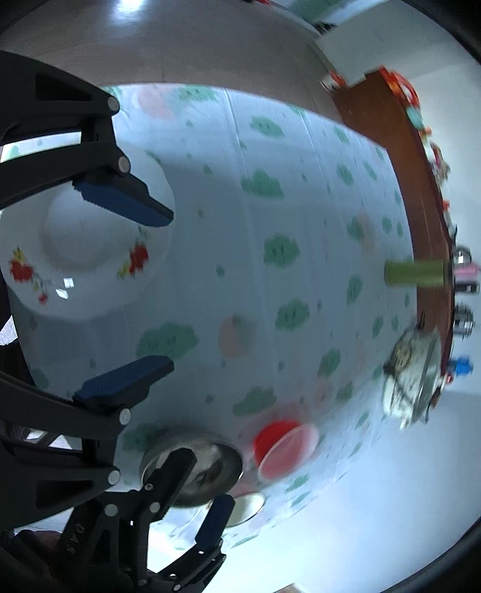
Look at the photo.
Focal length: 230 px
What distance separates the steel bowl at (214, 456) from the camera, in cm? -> The camera's distance to the steel bowl at (214, 456) comes out to 22.1 cm.
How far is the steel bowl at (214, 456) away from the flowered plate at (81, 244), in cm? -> The direct distance between the steel bowl at (214, 456) and the flowered plate at (81, 244) works out to 28.0 cm.
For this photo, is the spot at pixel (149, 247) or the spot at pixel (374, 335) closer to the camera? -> Of the spot at pixel (374, 335) and the spot at pixel (149, 247), the one nearer the lens is the spot at pixel (149, 247).
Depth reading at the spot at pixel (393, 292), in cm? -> Relative to the camera, the spot at pixel (393, 292) sits at a depth of 47.8 cm.
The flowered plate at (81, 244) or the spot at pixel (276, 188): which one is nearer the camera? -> Comparing the flowered plate at (81, 244) with the spot at pixel (276, 188), the nearer to the camera is the flowered plate at (81, 244).
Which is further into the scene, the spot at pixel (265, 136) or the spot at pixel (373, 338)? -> Of the spot at pixel (265, 136) and the spot at pixel (373, 338), the more remote from the camera is the spot at pixel (373, 338).
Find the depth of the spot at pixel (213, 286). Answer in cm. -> Measured from the camera, the spot at pixel (213, 286) is 26.1 cm away.
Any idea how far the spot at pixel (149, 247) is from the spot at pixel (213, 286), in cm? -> The actual distance between the spot at pixel (149, 247) and the spot at pixel (213, 286) is close to 9.8 cm.
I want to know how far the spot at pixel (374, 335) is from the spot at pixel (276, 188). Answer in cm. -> Straight-line distance, the spot at pixel (374, 335) to the spot at pixel (276, 188): 38.8 cm.
